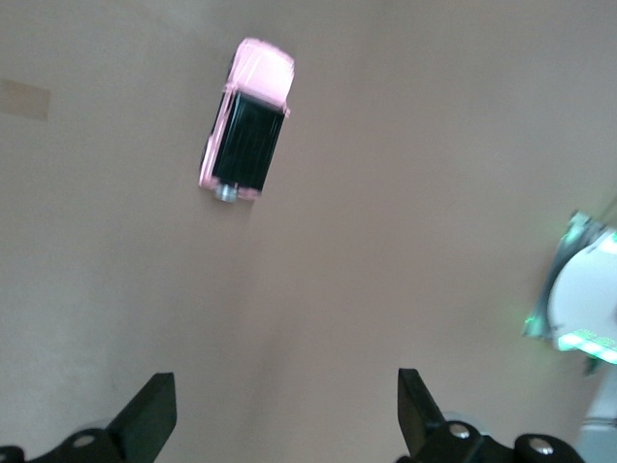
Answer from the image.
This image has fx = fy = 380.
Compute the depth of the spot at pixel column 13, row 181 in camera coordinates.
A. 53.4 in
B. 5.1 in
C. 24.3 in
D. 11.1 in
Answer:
D
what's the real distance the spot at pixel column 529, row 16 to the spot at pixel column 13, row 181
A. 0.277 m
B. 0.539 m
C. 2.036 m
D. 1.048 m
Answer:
B
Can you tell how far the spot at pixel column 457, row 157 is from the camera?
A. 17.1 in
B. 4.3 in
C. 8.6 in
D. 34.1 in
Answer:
A
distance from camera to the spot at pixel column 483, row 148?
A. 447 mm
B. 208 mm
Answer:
A
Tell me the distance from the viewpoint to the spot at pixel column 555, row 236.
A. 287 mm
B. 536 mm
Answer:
B
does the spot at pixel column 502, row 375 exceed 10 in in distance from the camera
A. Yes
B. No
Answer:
A
